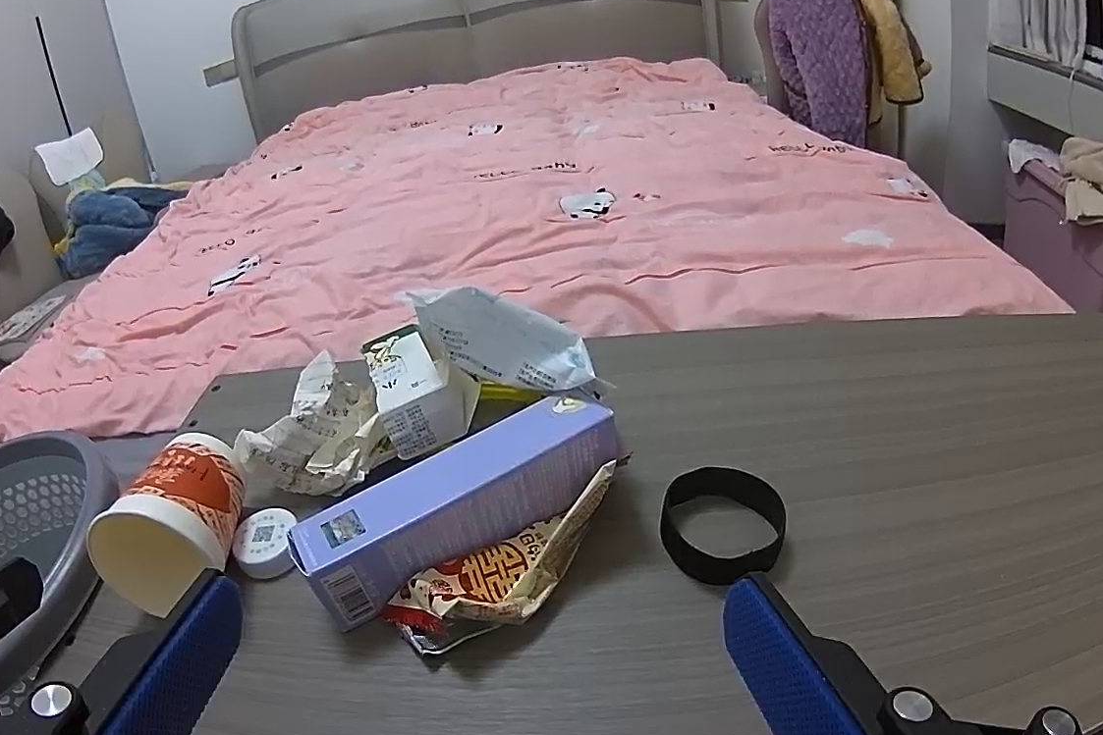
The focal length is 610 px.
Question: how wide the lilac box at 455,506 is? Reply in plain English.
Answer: I'd put it at 46 millimeters.

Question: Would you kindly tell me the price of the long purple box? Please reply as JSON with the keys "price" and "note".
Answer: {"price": null, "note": "The price of the box can't be told from the photo."}

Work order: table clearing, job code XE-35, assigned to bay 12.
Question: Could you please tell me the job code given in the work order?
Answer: Job code XE-35

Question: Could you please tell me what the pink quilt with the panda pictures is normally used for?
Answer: It is normally used to keep someone warm while they sleep.

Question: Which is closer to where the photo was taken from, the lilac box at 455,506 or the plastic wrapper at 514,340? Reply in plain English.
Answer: the lilac box

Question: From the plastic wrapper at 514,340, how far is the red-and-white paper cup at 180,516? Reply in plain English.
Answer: Roughly 175 millimeters.

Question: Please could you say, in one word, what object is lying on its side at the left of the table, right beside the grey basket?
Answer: Cup

